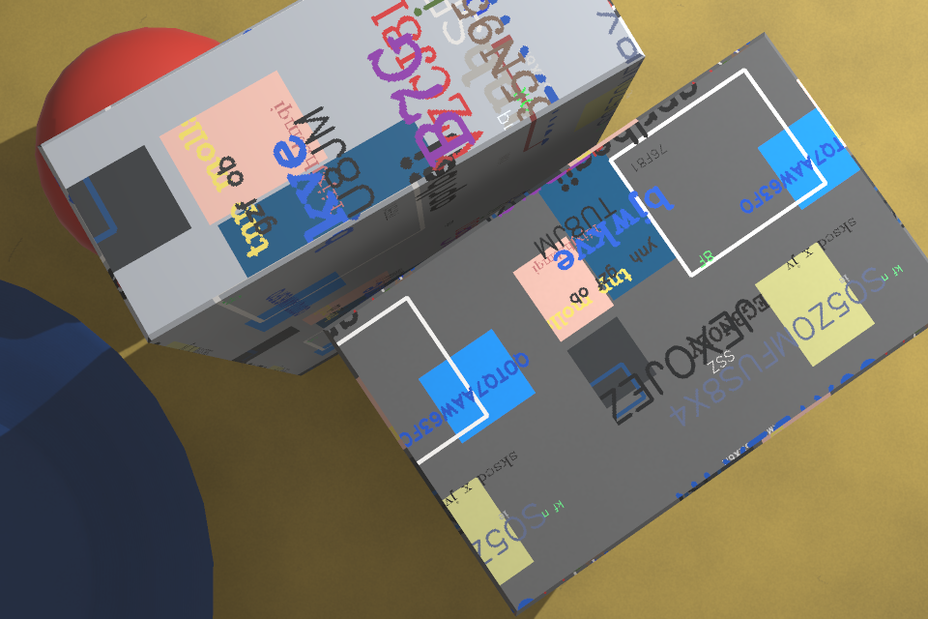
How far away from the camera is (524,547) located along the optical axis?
193mm

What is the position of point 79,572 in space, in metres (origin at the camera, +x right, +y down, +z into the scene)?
(-0.118, 0.081, 0.344)

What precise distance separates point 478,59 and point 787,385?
7.8 cm

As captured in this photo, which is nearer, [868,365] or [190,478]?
[868,365]

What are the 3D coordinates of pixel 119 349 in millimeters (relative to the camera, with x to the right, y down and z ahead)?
(-109, 13, 355)

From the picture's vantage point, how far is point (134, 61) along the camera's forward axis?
0.300m

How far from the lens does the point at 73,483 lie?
34.6 centimetres

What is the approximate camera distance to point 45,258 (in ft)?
1.171

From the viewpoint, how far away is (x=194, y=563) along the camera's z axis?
0.326 meters

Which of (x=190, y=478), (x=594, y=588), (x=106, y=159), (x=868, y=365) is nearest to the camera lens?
(x=106, y=159)

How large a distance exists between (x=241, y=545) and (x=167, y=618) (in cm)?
3.2

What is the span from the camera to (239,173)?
0.577 feet

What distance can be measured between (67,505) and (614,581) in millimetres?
172

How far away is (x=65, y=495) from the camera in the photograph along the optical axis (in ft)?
1.137

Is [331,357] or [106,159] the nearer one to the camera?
[106,159]

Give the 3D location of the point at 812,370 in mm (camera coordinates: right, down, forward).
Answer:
(61, 11, 196)

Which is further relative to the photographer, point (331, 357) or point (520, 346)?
point (331, 357)

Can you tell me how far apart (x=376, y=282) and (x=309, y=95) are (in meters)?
0.080

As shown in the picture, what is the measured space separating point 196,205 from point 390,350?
4.2 centimetres

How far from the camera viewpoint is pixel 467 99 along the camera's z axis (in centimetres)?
17.8

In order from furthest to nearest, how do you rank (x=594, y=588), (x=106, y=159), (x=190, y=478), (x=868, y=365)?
(x=594, y=588), (x=190, y=478), (x=868, y=365), (x=106, y=159)

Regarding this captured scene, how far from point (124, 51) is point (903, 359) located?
0.254m

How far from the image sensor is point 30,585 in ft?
1.128
